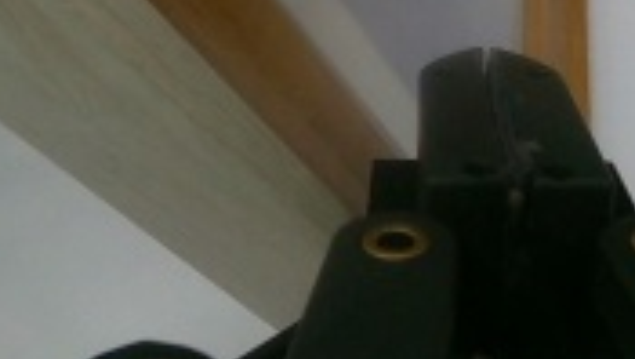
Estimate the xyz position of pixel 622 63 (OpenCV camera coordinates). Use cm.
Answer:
(9.1, -3.4, 22.6)

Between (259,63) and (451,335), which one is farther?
(259,63)

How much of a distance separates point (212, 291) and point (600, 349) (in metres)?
0.139

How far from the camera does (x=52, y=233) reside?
0.730ft

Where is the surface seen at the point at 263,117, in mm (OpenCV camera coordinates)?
(-6, -7, 86)

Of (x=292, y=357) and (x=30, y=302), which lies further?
(x=30, y=302)

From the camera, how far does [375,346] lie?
62 millimetres

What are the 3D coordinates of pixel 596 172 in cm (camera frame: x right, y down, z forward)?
(2.9, -0.1, 7.9)

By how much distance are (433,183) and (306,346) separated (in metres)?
0.024

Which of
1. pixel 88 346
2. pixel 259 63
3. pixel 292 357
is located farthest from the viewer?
pixel 88 346

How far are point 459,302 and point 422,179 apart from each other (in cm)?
1.4

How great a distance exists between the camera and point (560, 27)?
0.721 feet

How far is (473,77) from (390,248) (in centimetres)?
3.9

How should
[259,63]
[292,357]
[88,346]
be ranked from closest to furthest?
1. [292,357]
2. [259,63]
3. [88,346]

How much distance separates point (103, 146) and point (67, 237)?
0.433 feet

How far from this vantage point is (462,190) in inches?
3.11

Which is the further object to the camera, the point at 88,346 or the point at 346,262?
the point at 88,346

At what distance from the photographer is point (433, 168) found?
3.20 inches

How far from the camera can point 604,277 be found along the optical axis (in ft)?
0.232

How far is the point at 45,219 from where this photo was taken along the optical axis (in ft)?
0.741

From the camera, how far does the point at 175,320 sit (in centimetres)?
20.3

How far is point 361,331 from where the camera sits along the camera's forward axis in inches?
2.49

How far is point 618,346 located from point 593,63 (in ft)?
0.575
